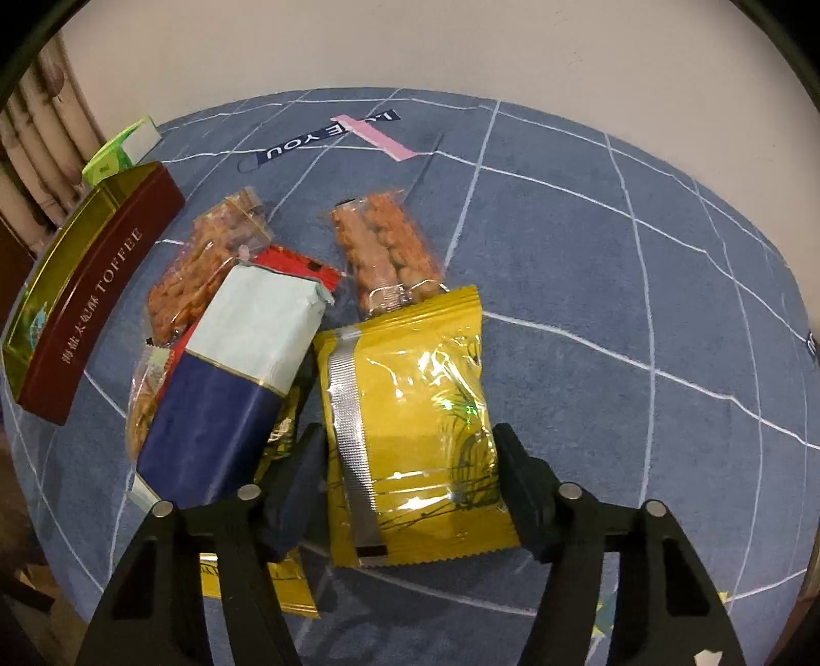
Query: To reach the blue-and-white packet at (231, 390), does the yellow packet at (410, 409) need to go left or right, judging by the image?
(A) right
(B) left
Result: B
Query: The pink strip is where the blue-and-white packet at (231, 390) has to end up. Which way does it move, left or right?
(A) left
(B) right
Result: B
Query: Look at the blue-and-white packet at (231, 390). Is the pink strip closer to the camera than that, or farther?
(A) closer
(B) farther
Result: B
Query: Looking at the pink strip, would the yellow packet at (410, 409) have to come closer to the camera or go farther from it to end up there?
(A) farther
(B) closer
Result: A
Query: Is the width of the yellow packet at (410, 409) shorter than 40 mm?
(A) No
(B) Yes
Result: A
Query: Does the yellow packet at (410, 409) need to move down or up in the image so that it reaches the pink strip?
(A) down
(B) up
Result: B
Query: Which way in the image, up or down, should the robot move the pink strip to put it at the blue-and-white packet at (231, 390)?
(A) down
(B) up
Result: A
